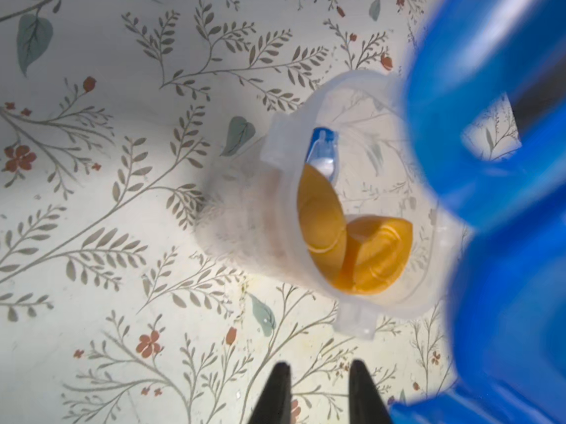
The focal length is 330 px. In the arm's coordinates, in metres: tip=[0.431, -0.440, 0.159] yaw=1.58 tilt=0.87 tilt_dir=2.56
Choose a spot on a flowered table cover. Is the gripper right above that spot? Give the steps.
Flowered table cover: at (21, 251)
Going straight down, the gripper lands at: (195, 319)
Offset right in the picture ≈ -0.087 m
Offset up in the picture ≈ 0.037 m
Picture right, in the arm's axes = (cos(yaw), sin(yaw)) = (cos(1.58), sin(1.58)) = (-0.009, 1.000)
Picture up, in the arm's axes = (-sin(yaw), cos(yaw)) = (-1.000, -0.009)
Move = offset right * picture right + offset up * picture up = -0.087 * (-0.009, 1.000) + 0.037 * (-1.000, -0.009) = (-0.036, -0.087) m
New position = tip + move = (0.431, -0.440) + (-0.036, -0.087) = (0.395, -0.527) m
Length of the move = sqrt((-0.036)^2 + (-0.087)^2) = 0.094 m
Lined up (within 0.02 m)? 0.094 >= 0.02, so no
